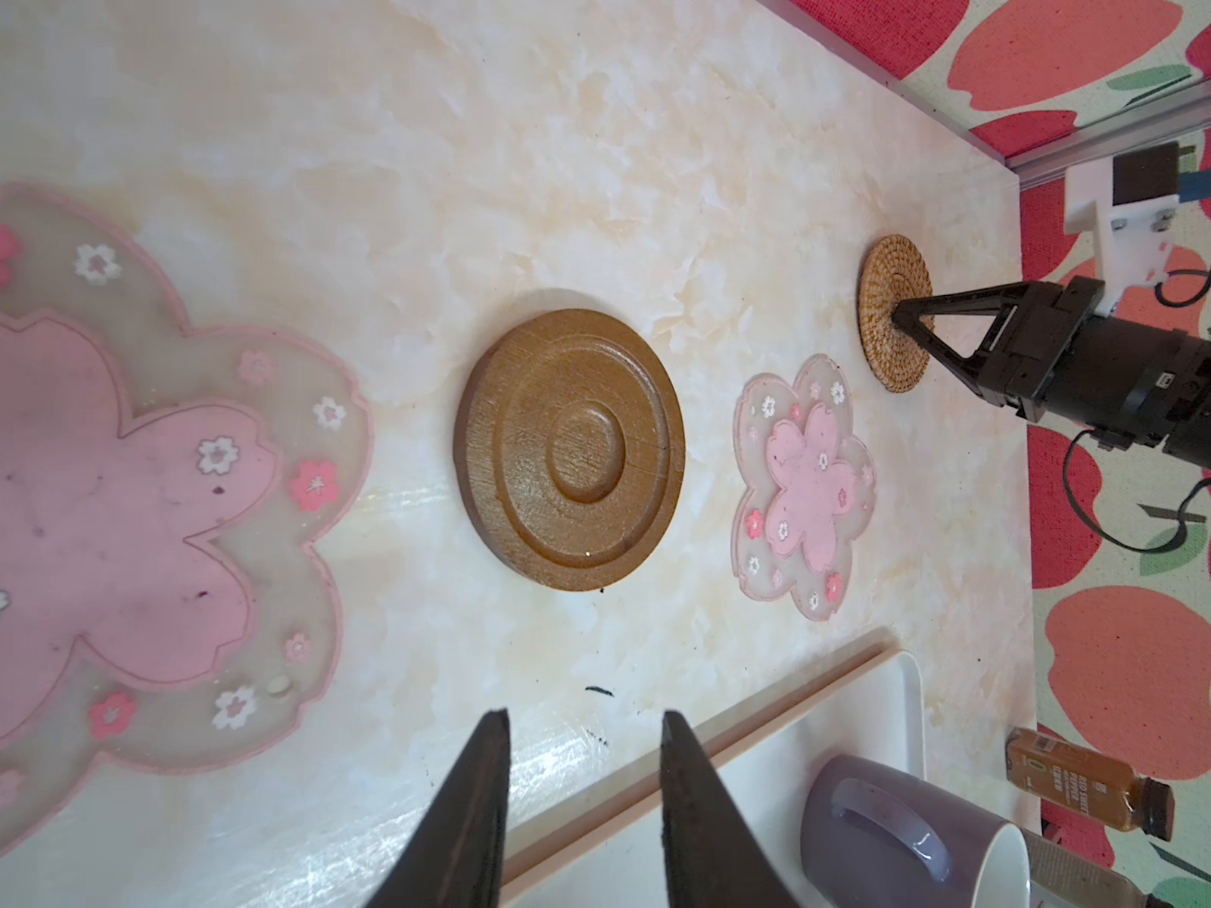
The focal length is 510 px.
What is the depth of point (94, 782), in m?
0.132
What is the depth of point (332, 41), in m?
0.167
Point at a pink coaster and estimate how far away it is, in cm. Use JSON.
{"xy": [808, 474], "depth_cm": 31.5}
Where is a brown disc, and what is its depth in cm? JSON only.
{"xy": [566, 430], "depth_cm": 21.1}
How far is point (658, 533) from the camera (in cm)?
23.2
